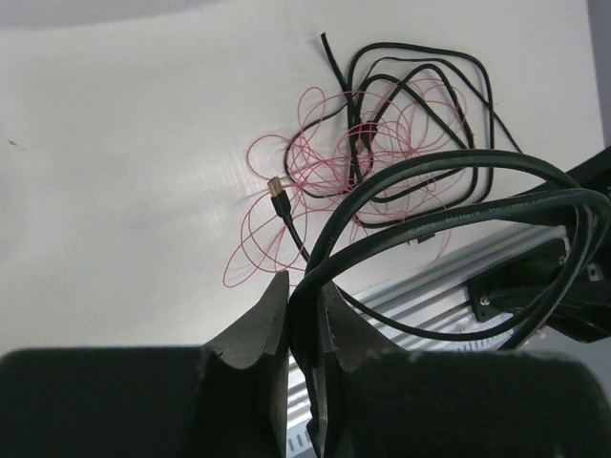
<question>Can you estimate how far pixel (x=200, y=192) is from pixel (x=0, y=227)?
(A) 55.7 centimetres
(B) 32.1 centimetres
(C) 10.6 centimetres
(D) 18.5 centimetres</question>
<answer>(D) 18.5 centimetres</answer>
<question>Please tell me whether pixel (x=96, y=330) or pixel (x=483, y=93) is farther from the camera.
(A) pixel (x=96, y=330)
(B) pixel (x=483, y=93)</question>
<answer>(B) pixel (x=483, y=93)</answer>
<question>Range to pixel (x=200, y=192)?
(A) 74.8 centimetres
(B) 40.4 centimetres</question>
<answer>(B) 40.4 centimetres</answer>
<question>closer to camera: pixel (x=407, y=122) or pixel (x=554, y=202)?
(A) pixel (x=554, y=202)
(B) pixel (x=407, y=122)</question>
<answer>(A) pixel (x=554, y=202)</answer>
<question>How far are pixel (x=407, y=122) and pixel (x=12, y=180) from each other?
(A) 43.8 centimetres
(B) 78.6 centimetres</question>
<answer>(A) 43.8 centimetres</answer>
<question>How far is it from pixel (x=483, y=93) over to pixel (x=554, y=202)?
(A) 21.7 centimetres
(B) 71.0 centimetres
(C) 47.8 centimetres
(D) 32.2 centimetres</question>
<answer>(C) 47.8 centimetres</answer>
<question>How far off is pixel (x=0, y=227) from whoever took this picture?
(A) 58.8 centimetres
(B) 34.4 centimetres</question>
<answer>(B) 34.4 centimetres</answer>
